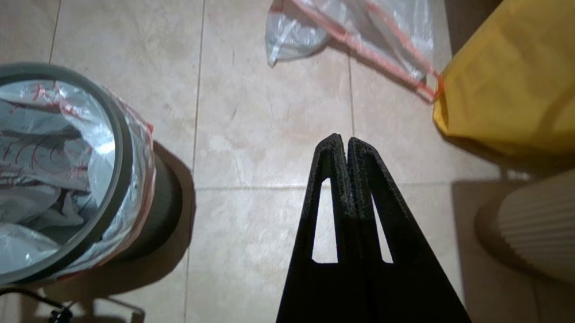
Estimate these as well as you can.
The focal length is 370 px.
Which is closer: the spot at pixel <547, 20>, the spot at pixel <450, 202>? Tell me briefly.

The spot at pixel <547, 20>, it seems.

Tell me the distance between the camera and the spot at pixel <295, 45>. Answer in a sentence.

It's about 735 millimeters away.

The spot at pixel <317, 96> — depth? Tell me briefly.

Close to 741 millimeters.

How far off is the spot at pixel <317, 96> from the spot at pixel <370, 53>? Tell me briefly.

Straight line: 133 millimeters.

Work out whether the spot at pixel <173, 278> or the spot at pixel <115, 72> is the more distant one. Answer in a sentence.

The spot at pixel <115, 72> is the farther one.

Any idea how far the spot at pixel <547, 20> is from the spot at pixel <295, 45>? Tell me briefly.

About 433 millimeters apart.

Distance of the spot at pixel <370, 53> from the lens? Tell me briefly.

Close to 715 millimeters.

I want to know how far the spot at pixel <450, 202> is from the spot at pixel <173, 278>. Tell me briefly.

Straight line: 516 millimeters.

